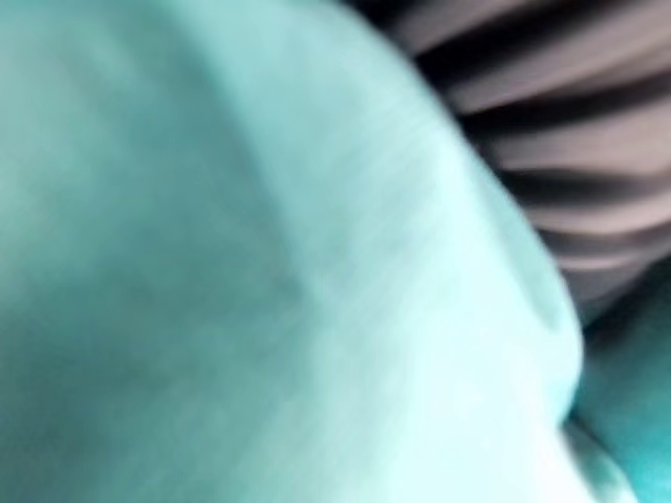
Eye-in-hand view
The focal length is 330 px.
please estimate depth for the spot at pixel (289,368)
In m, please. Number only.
0.034
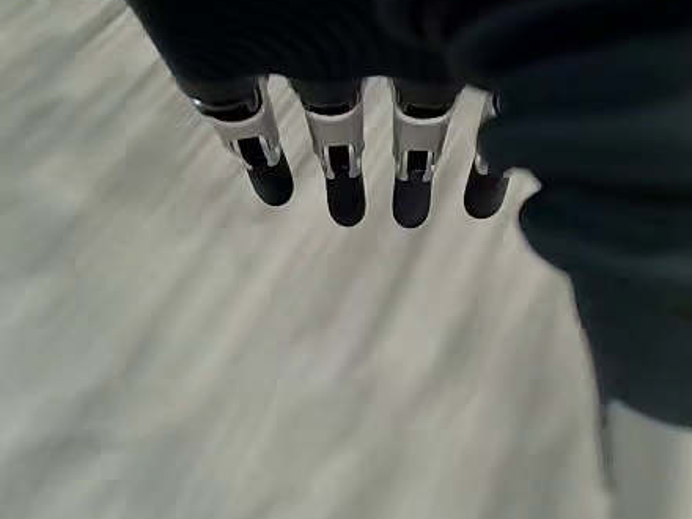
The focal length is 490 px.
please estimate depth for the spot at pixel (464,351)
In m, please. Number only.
0.650
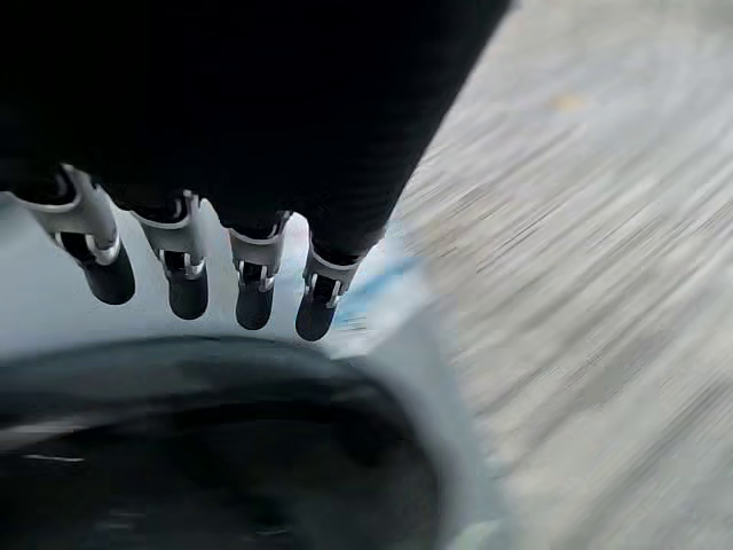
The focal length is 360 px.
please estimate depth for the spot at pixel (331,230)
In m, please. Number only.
0.072
